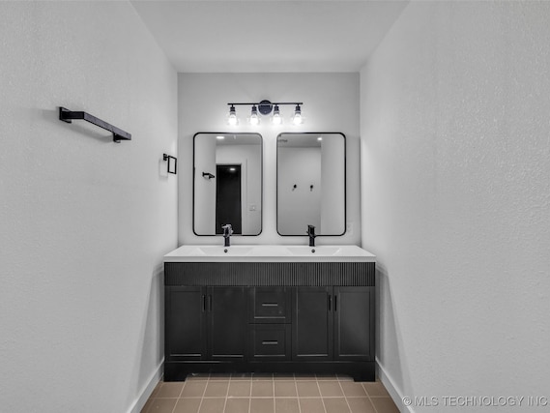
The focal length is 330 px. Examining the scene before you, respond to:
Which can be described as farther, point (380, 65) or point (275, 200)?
point (275, 200)

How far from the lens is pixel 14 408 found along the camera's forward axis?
1.05 m

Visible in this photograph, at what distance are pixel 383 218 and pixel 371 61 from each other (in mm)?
1284

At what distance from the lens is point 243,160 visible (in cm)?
311

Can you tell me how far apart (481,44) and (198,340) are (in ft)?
8.19

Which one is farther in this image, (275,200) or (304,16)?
(275,200)

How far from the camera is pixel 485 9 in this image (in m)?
1.28

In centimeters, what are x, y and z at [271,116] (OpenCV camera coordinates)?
(-4, -84, 312)

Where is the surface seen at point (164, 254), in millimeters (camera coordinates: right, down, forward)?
(-885, 388, 2669)

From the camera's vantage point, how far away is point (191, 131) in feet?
10.1

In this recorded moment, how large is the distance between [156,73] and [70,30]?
1.13 metres

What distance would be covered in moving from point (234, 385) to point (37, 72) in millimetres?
2284

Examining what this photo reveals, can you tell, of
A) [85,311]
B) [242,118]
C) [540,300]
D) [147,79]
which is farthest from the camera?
[242,118]

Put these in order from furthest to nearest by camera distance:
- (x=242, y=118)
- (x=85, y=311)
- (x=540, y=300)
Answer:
(x=242, y=118)
(x=85, y=311)
(x=540, y=300)

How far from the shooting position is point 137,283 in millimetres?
2094

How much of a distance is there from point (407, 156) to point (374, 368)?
1.64 m

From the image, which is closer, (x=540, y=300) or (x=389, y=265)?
(x=540, y=300)

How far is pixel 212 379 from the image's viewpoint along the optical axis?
256cm

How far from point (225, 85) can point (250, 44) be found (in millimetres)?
653

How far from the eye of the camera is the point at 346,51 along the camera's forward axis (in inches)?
104

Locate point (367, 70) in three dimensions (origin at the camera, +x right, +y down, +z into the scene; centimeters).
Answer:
(78, -115, 285)

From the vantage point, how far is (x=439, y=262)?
1653 mm

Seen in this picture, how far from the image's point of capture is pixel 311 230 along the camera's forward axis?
3.01m
